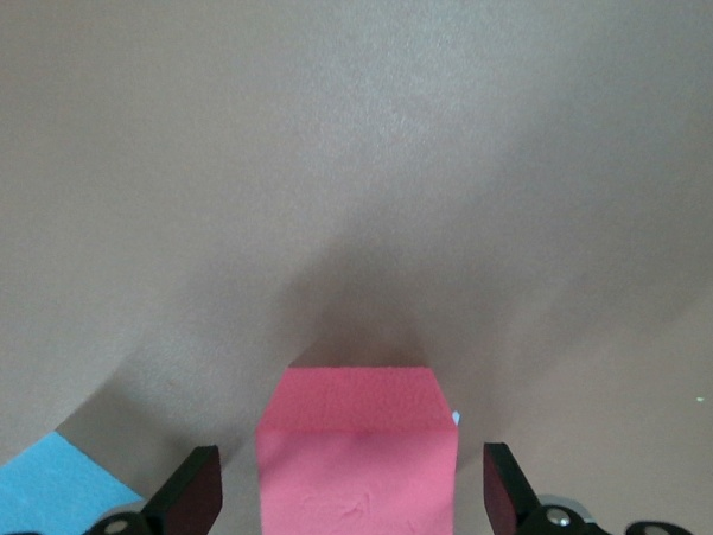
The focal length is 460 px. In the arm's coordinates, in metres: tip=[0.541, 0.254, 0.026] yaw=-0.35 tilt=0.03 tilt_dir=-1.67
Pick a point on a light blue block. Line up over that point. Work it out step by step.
Light blue block: at (53, 486)
Going straight down, the gripper lands at: (352, 453)
Offset right in the picture ≈ -0.113 m
Offset up in the picture ≈ -0.016 m
Picture right, in the arm's axes = (cos(yaw), sin(yaw)) = (cos(-0.35), sin(-0.35)) = (0.939, -0.343)
Picture up, in the arm's axes = (-sin(yaw), cos(yaw)) = (0.343, 0.939)
Move = offset right × picture right + offset up × picture up = -0.113 × (0.939, -0.343) + (-0.016) × (0.343, 0.939) = (-0.112, 0.024) m
Goal = tip + move = (0.541, 0.254) + (-0.112, 0.024) = (0.429, 0.278) m
Length of the move = √((-0.112)² + 0.024²) = 0.115 m
Lined up before moving (within 0.02 m)? 0.115 ≥ 0.02, so no
